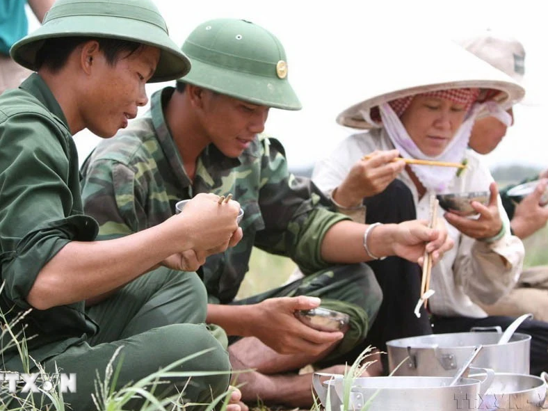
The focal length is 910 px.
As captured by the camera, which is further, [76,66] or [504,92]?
[504,92]

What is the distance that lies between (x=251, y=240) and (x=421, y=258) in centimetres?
72

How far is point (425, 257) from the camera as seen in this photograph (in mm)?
3650

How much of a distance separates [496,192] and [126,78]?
190cm

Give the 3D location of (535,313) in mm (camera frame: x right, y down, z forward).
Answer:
(1331, 549, 4638)

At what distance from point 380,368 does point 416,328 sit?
28 centimetres

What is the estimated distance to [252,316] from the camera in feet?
11.6

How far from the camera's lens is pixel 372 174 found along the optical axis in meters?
3.81

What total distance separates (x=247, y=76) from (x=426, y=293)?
1.09 m

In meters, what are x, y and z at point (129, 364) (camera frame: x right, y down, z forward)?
(-0.39, 0.43, 2.46)

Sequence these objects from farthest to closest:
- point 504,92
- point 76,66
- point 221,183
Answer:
point 504,92 > point 221,183 > point 76,66

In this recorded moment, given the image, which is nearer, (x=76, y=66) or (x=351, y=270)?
(x=76, y=66)

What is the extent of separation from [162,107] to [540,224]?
205cm

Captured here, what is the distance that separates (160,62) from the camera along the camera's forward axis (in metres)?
2.94

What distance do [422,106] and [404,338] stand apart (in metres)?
1.17

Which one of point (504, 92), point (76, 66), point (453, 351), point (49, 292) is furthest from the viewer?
point (504, 92)

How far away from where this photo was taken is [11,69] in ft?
13.0

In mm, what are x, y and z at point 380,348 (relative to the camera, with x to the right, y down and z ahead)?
(468, 628, 3986)

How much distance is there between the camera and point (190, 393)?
8.53 feet

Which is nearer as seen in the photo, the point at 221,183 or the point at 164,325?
the point at 164,325

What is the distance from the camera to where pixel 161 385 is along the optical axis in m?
2.52

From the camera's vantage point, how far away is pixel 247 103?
138 inches

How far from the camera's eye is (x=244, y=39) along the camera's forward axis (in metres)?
3.56
